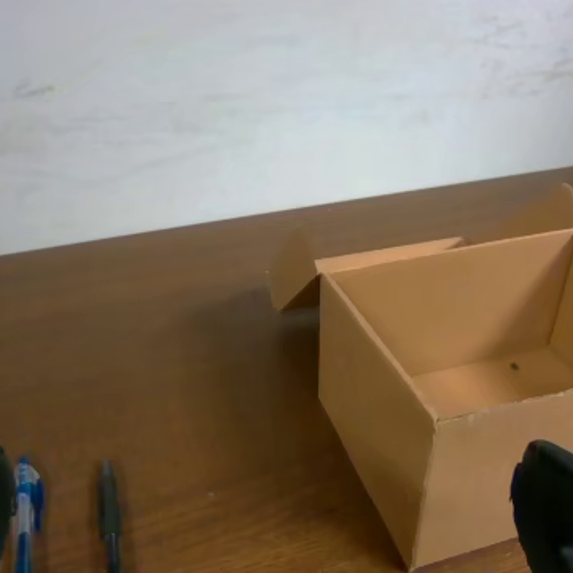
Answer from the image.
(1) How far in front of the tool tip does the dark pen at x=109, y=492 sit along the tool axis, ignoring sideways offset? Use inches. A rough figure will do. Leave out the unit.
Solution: 6
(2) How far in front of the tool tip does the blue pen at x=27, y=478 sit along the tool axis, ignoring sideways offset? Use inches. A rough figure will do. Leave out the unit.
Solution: 6
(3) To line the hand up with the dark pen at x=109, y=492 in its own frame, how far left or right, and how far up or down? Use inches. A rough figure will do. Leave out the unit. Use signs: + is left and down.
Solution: 4, 6
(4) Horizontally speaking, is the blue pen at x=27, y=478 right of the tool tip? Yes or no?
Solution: no
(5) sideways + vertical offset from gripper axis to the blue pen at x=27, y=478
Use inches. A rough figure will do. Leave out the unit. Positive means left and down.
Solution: 6, 6
